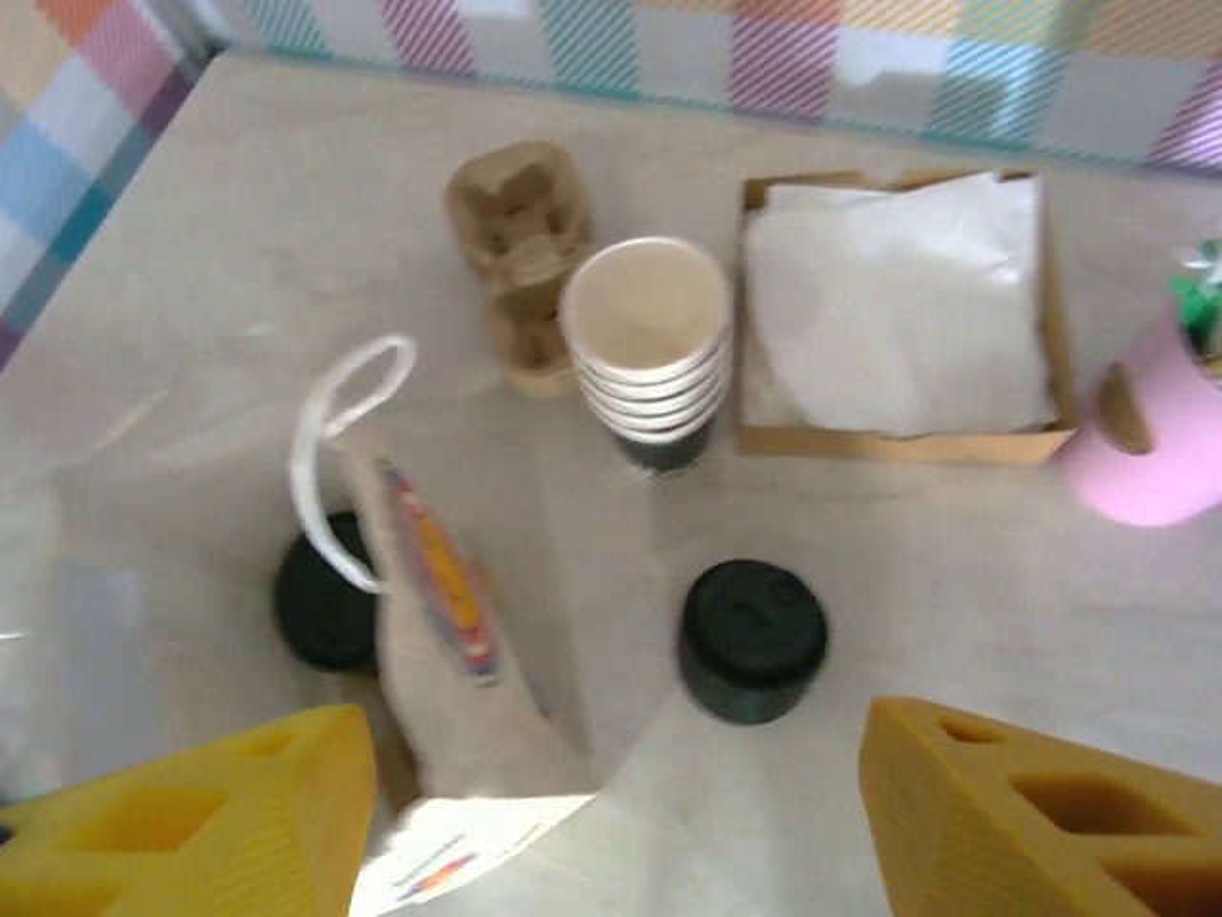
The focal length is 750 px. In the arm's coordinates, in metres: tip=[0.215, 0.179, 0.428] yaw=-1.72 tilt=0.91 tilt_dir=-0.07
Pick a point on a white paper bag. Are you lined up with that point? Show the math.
White paper bag: at (503, 774)
Where the gripper would land if lowered vertically: (685, 802)
Gap right in the picture ~ -0.067 m
Gap up in the picture ~ 0.007 m
Picture right, in the arm's axes = (cos(yaw), sin(yaw)) = (cos(-1.72), sin(-1.72)) = (-0.149, -0.989)
Picture up, in the arm's axes = (-sin(yaw), cos(yaw)) = (0.989, -0.149)
Move = gap right * picture right + gap up * picture up = -0.067 * (-0.149, -0.989) + 0.007 * (0.989, -0.149) = (0.017, 0.065) m
Goal = tip + move = (0.215, 0.179) + (0.017, 0.065) = (0.232, 0.244) m
Length of the move = sqrt(0.017**2 + 0.065**2) = 0.067 m
Lined up (within 0.02 m)? 0.067 >= 0.02, so no
